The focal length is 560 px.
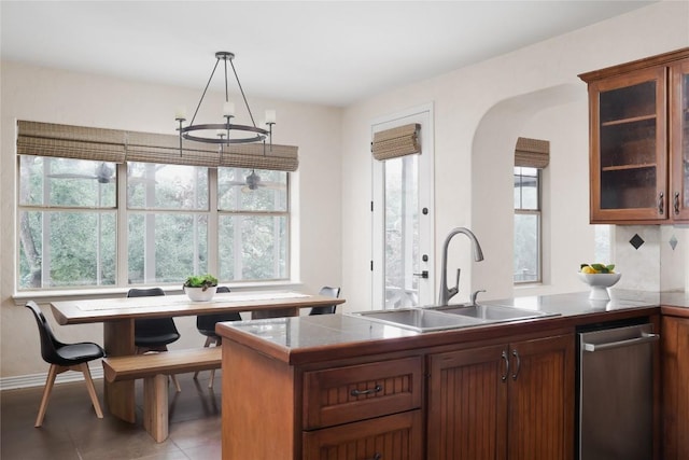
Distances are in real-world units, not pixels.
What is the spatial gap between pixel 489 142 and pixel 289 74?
6.20 feet

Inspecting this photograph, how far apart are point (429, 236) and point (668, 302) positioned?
236cm

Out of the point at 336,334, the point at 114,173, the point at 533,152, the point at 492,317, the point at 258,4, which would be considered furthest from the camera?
the point at 533,152

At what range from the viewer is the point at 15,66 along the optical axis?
4750 mm

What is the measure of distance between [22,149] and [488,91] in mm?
3957

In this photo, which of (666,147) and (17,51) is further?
(17,51)

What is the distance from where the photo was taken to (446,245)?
271cm

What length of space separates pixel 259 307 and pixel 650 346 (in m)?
2.66

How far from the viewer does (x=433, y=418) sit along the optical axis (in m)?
2.03

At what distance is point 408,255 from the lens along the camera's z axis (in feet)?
17.9

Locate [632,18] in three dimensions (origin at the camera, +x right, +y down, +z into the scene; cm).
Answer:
(184, -135, 356)

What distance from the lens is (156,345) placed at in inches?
181

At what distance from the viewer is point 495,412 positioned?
2.23 meters

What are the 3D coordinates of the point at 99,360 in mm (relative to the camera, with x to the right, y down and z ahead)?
(-2228, 1185, 5074)

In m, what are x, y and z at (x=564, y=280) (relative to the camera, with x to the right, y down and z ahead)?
(2.49, 0.57, 6.32)

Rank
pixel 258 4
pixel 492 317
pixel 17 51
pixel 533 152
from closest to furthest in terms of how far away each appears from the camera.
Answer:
pixel 492 317, pixel 258 4, pixel 17 51, pixel 533 152

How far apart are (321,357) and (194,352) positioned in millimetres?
2446

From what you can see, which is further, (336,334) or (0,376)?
(0,376)

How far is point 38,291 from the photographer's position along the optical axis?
495cm

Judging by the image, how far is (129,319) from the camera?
388 centimetres

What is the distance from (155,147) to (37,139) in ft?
3.24

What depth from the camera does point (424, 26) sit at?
389 centimetres

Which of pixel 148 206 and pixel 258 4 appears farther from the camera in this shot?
pixel 148 206
